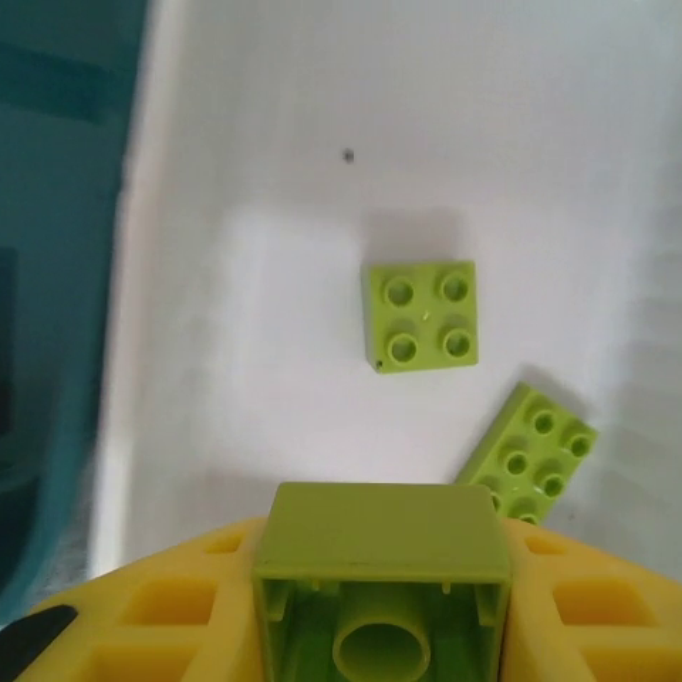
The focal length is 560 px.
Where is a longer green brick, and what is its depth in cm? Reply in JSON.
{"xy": [532, 455], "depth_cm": 18.7}
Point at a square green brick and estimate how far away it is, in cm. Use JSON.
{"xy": [421, 317], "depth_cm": 16.4}
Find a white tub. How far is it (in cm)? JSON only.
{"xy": [610, 171], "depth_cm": 18.8}
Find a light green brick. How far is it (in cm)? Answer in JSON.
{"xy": [382, 546], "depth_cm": 7.2}
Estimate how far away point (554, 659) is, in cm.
5.5
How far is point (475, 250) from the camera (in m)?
0.184
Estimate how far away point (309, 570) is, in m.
0.068
